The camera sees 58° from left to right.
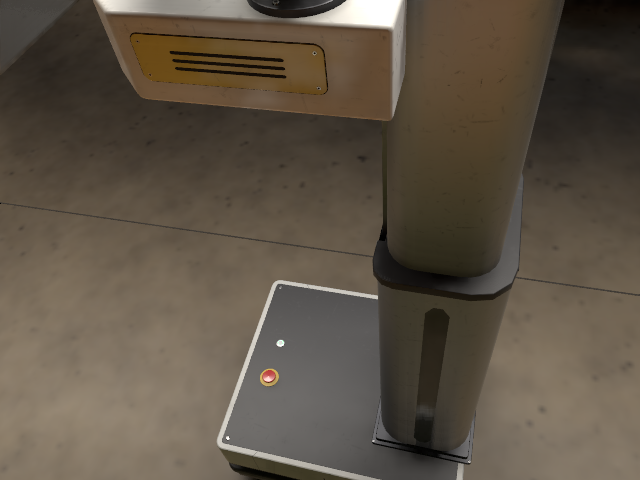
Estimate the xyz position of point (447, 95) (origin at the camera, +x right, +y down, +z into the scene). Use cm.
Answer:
(12.7, -14.4, 57.9)

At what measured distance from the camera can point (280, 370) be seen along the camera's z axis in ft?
4.779

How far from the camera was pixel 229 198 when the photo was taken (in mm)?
2197

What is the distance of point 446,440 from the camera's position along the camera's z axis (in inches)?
48.30

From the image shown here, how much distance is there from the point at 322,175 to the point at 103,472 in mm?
1247

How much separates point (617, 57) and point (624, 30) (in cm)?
21.7

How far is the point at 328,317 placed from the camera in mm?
1540

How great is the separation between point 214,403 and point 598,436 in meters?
1.054

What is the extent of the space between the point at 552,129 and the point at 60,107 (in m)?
2.143

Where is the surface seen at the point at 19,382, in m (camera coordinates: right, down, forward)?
(-0.928, 0.440, 1.789)

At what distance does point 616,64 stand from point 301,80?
2452mm

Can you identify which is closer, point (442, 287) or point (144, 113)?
point (442, 287)

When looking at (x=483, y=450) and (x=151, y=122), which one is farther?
(x=151, y=122)

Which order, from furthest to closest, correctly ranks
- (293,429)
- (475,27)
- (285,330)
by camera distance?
(285,330) → (293,429) → (475,27)

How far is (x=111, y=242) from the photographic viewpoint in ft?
6.934

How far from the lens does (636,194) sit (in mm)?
2024

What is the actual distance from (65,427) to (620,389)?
157.7 cm

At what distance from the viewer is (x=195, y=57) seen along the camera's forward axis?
490 mm

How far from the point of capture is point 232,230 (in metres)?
2.095

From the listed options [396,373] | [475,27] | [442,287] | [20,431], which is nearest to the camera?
[475,27]

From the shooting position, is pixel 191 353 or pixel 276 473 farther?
pixel 191 353

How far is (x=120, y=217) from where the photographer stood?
218.8cm

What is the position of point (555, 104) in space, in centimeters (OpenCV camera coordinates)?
(95.7, -55.1, 235.5)
